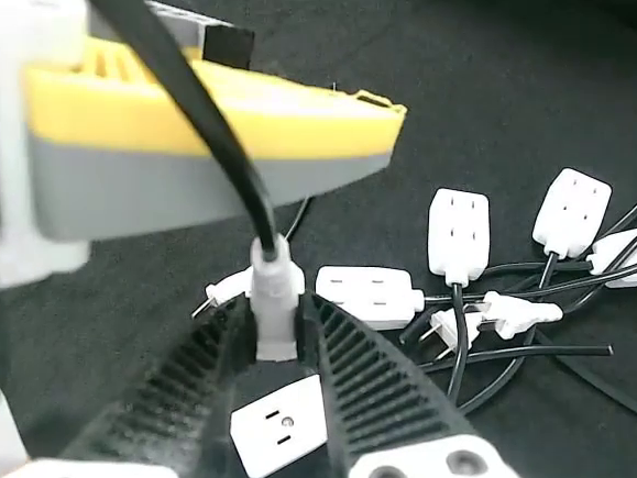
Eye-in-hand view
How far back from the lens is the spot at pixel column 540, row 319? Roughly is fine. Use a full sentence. In camera coordinates, the spot at pixel column 540, row 319 has a depth of 25 centimetres.
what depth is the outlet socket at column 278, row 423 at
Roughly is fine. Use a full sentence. The z-distance from the camera to the outlet socket at column 278, row 423 is 22 centimetres.
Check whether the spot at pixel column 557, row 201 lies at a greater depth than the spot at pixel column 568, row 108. No.
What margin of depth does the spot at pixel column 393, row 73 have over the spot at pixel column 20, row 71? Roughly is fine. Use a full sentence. The difference in camera distance, the spot at pixel column 393, row 73 minus the spot at pixel column 20, row 71, is 29 centimetres.
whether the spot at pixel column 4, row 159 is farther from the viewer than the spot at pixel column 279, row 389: No.
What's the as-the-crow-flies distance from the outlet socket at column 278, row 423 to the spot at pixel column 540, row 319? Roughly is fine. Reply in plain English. Straight-line distance, the outlet socket at column 278, row 423 to the spot at pixel column 540, row 319: 14 centimetres.
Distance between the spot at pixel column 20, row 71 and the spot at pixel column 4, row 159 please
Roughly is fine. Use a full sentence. Between the spot at pixel column 20, row 71 and the spot at pixel column 4, row 159, the distance is 1 centimetre.
